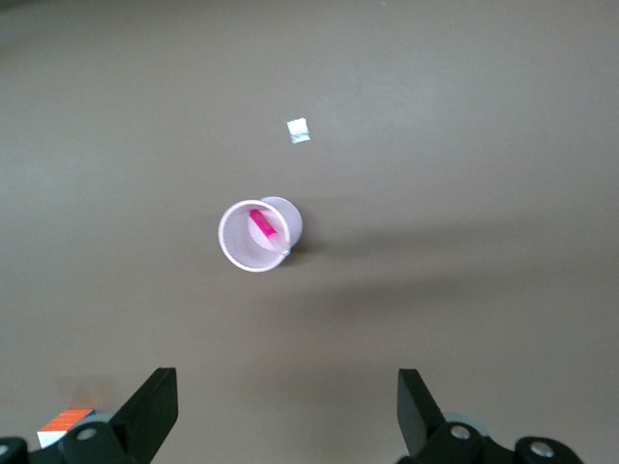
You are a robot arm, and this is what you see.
The photo places the spot at pixel (311,169) at a depth of 53 centimetres.
Looking through the camera, the spot at pixel (390,407) is about 58 centimetres away.
Seen from the camera, the spot at pixel (439,50) lies at a depth of 47 centimetres.
